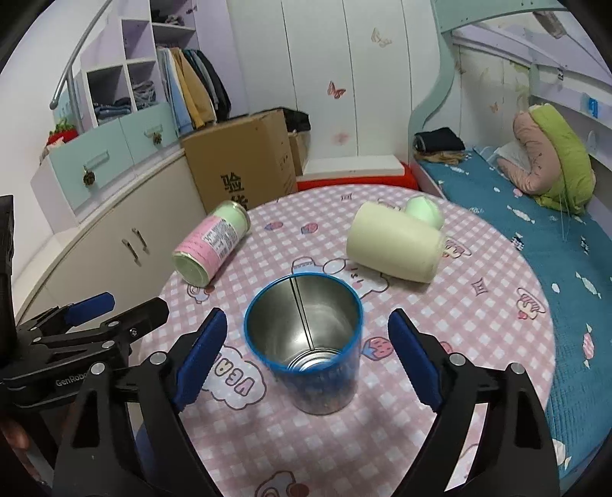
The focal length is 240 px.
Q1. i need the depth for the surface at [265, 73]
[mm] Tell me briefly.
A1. Along the camera's viewing axis, the surface at [265, 73] is 1266 millimeters out.

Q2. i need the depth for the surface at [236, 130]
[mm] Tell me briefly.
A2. Along the camera's viewing axis, the surface at [236, 130] is 880 millimeters out.

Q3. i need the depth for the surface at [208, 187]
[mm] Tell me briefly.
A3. Along the camera's viewing axis, the surface at [208, 187] is 1089 millimeters out.

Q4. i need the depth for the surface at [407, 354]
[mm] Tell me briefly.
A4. Along the camera's viewing axis, the surface at [407, 354] is 88 millimeters out.

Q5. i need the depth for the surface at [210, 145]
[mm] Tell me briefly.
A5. Along the camera's viewing axis, the surface at [210, 145] is 936 millimeters out.

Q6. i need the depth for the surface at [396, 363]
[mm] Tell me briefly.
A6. Along the camera's viewing axis, the surface at [396, 363] is 193 millimeters out.

